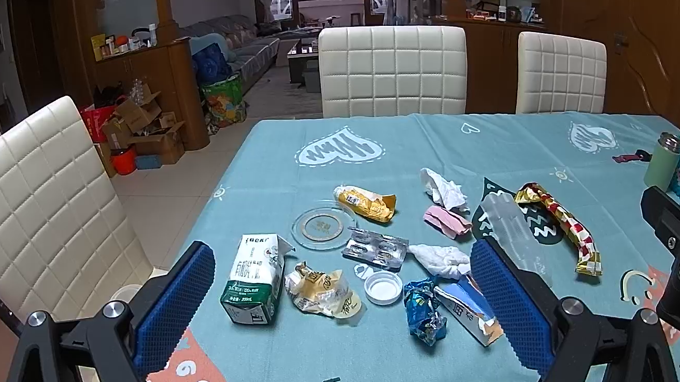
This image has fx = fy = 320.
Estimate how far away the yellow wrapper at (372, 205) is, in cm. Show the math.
Real span ≈ 8.4 cm
Edge pixels: (335, 197), (394, 210)
Span in pixels = sqrt((394 - 335)^2 + (210 - 197)^2) = 60 px
Distance from the camera = focal length * real span / span in pixels = 320 * 8.4 / 60 = 44.8 cm
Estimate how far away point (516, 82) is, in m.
1.998
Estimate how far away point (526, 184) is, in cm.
42.5
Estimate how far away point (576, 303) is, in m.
0.061
